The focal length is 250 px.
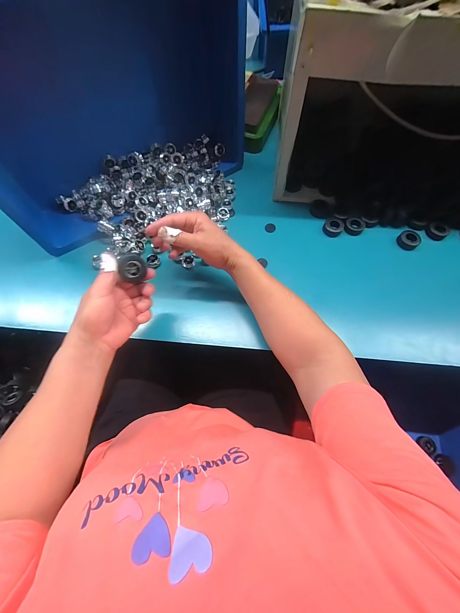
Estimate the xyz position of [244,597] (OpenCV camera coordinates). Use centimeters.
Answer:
(0.9, 17.1, 14.4)

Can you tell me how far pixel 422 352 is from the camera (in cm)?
78.1

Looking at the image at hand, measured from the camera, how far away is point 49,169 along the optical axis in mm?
472

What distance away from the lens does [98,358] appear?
0.962ft

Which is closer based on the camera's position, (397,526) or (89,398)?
(397,526)

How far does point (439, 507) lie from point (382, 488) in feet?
0.118

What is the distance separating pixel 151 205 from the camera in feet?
1.626

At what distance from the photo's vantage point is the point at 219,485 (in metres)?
0.216

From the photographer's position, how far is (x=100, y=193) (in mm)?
486

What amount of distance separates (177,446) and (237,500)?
121 millimetres

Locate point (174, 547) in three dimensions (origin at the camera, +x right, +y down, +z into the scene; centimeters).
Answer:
(-3.8, 16.6, 16.9)

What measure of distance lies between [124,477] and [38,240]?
42.1cm

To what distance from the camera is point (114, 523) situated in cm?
18.9

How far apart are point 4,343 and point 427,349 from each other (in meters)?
1.178

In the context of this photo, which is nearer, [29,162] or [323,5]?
[323,5]

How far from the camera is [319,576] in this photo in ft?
0.501

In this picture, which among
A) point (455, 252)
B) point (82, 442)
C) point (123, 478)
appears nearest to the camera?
point (123, 478)

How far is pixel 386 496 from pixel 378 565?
0.049m

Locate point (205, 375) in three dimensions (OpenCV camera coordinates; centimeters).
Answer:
(-5.7, 15.9, 56.6)

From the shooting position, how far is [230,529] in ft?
0.589

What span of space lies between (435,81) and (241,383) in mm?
611

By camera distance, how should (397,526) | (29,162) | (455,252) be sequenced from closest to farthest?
1. (397,526)
2. (29,162)
3. (455,252)

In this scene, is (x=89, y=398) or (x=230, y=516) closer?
(x=230, y=516)
